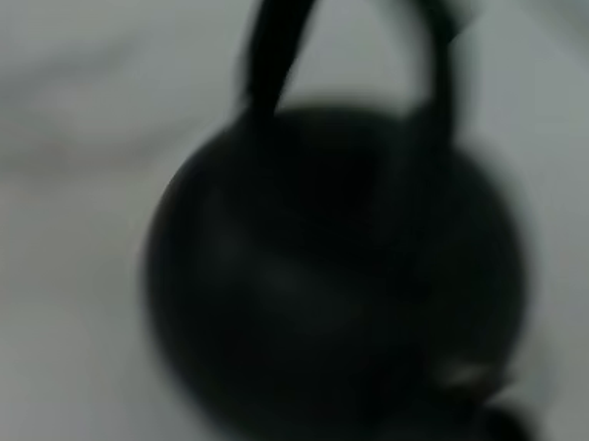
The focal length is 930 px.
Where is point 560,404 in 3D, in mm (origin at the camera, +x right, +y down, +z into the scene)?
(95, 66, 330)

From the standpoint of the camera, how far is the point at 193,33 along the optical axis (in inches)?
19.44

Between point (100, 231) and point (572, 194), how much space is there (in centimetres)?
20.3

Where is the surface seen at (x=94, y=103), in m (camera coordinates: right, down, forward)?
(-0.093, -0.054, 0.439)

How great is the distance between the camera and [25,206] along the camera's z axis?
0.393 m

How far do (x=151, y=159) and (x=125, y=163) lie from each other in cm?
1.2

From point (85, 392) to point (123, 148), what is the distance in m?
0.135

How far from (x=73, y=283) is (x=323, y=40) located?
0.204 meters

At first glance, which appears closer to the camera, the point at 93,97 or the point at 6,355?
the point at 6,355

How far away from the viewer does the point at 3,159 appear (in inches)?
16.36

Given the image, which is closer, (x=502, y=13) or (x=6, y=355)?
(x=6, y=355)

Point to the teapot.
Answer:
(336,281)

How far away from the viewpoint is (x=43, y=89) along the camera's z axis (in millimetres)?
446

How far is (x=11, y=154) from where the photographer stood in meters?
0.417

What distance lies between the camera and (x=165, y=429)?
12.44 inches

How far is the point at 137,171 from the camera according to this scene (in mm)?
413

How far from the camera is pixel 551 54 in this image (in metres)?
0.484
